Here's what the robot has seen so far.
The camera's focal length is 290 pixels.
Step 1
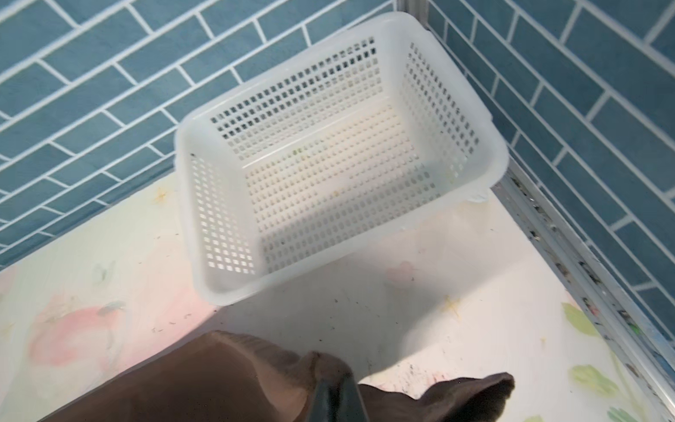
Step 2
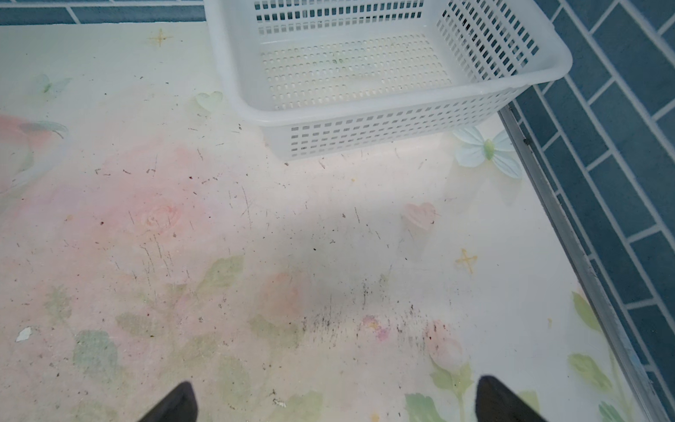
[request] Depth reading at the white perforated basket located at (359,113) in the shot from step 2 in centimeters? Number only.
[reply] 25.5
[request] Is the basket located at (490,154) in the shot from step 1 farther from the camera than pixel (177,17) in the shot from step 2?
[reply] Nope.
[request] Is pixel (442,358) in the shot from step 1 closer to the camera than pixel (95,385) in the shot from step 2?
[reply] Nope.
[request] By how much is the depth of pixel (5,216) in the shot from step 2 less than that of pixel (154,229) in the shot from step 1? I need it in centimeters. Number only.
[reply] 19.5
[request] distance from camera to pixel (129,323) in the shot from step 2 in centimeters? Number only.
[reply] 25.6
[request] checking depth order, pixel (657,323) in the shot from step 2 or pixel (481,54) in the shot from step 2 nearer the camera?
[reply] pixel (657,323) in the shot from step 2
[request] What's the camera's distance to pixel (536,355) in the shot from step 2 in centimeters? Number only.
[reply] 27.9
